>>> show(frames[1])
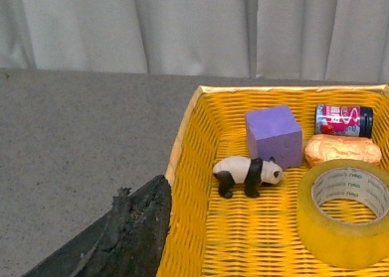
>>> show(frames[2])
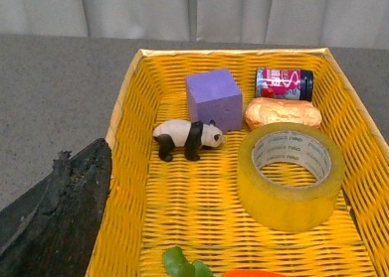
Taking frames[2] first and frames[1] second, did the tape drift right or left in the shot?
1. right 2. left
1
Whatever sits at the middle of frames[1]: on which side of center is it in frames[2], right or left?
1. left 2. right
1
